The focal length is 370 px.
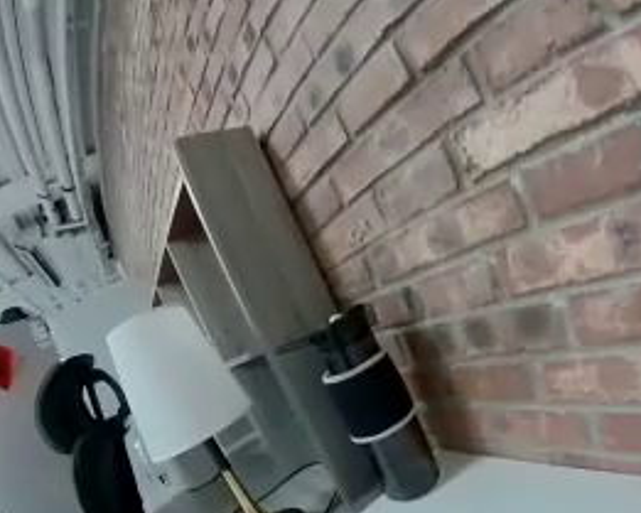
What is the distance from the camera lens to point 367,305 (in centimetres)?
54.4

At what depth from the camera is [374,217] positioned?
1.558ft

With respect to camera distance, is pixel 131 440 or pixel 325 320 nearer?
pixel 325 320

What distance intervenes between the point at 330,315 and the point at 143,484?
979mm

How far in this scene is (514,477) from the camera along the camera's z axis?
13.08 inches

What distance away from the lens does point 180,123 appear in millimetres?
964

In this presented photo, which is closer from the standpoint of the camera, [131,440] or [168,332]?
[168,332]

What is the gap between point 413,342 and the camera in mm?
476

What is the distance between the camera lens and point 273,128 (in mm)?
609

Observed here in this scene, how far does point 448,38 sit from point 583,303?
26.6 cm

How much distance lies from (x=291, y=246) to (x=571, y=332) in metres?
0.417

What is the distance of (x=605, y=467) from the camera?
0.855 feet

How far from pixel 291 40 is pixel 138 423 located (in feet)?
1.778

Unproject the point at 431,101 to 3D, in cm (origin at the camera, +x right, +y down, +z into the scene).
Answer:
(10.1, -15.5, 36.0)

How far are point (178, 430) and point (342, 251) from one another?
1.080 feet

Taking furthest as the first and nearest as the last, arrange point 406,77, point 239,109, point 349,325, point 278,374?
point 239,109, point 278,374, point 349,325, point 406,77

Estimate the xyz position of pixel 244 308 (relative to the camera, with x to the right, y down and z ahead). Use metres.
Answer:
(-0.107, 0.069, 0.526)

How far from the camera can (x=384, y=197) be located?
45.0 cm

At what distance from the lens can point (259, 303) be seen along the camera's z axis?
538mm

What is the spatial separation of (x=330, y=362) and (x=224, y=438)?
963 mm

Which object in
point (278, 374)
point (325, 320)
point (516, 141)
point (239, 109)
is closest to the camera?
point (516, 141)

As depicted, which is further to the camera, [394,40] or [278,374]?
[278,374]

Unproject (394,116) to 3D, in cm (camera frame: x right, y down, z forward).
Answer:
(7.4, -15.2, 40.4)
